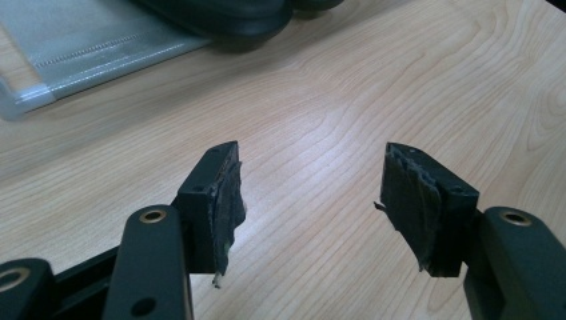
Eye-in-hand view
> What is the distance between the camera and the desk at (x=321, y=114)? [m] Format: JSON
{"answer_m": 0.219}
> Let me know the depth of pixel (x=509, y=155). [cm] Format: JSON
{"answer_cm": 24.3}
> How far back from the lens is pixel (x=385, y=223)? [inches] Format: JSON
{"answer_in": 7.2}
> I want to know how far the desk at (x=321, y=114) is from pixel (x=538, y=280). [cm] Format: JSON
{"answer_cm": 17.8}
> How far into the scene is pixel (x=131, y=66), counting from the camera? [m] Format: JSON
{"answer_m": 0.195}
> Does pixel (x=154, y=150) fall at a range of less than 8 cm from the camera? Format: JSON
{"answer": false}
